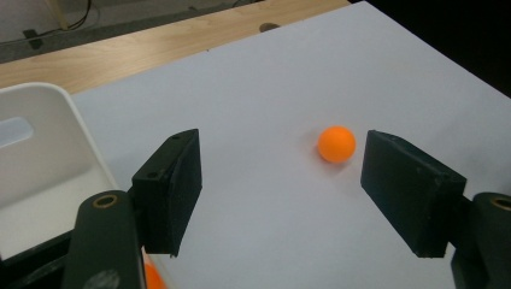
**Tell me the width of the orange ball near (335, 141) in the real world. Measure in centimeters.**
3.8 cm

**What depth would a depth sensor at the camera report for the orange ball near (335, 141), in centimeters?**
27.3 cm

